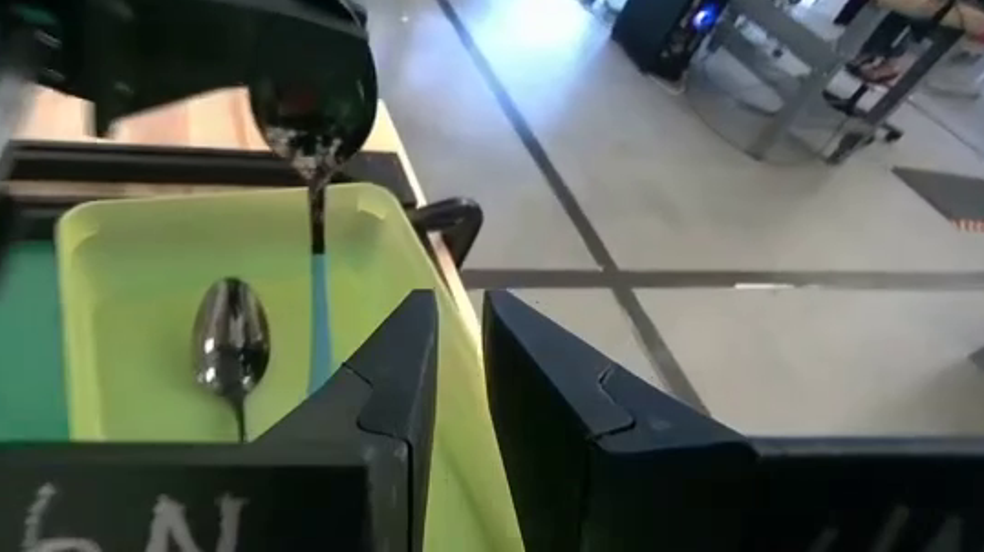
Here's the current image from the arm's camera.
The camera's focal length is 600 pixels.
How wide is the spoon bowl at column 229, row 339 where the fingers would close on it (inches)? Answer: Just about 1.6 inches.
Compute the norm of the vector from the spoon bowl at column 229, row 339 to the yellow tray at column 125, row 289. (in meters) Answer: roughly 0.078 meters
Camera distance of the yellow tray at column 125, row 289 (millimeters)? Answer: About 348 millimeters from the camera.
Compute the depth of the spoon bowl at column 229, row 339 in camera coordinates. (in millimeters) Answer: It's about 323 millimeters away.
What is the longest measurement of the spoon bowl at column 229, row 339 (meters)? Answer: Approximately 0.070 meters.
